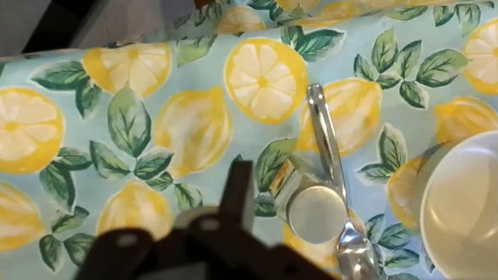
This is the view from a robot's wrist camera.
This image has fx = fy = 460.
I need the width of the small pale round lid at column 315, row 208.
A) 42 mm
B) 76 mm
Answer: A
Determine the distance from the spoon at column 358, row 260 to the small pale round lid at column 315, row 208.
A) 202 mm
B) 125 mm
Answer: B
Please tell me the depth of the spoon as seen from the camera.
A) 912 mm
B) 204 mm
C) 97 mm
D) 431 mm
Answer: D
